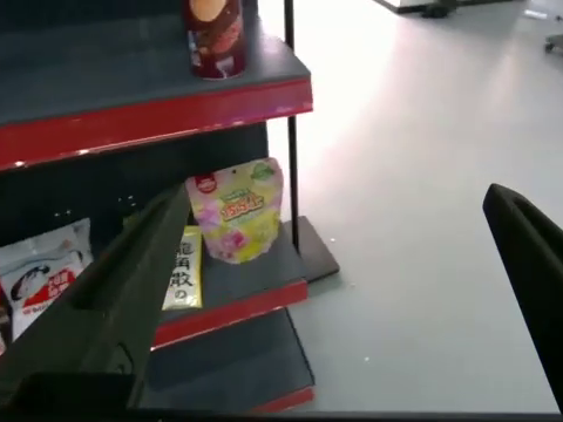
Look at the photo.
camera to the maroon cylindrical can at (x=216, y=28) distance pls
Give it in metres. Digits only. 0.410
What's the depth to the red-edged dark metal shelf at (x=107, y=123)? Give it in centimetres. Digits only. 40.9
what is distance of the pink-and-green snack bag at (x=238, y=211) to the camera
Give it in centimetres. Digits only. 72.1
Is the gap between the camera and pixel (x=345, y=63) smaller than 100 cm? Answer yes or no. no
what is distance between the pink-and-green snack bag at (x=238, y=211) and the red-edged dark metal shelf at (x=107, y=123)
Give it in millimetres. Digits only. 340
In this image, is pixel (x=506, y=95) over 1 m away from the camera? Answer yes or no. yes
